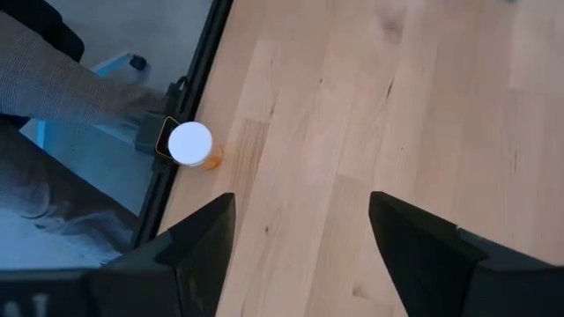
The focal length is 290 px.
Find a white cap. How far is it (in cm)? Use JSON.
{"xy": [190, 142], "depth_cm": 29.3}
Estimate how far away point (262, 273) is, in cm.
33.0
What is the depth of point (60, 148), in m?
1.138
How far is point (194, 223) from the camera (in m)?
0.077
